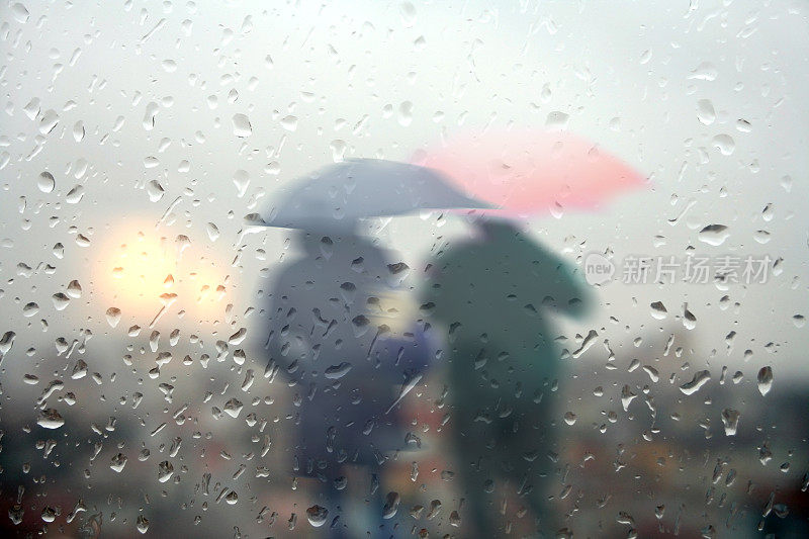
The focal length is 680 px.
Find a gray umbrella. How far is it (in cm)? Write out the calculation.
Pixel: (365, 193)
Endpoints: (254, 215), (490, 205)
Size in pixels = √((490 − 254)² + (215 − 205)²) = 236 px
Real size ≈ 99.3 cm
Depth = focal length × real size / size in pixels = 680 × 99.3 / 236 = 286.1 cm
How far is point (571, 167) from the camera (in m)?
2.86
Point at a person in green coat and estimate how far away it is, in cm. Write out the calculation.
Pixel: (503, 363)
Endpoints: (500, 220), (500, 533)
Size in pixels = 533 − 220 = 313 px
Real size ≈ 130.2 cm
Depth = focal length × real size / size in pixels = 680 × 130.2 / 313 = 282.9 cm
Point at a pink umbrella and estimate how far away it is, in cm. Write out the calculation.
Pixel: (531, 171)
Endpoints: (414, 159), (644, 181)
Size in pixels = √((644 − 414)² + (181 − 159)²) = 231 px
Real size ≈ 97.0 cm
Depth = focal length × real size / size in pixels = 680 × 97.0 / 231 = 285.5 cm
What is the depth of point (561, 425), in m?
2.85
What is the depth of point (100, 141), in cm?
289.5
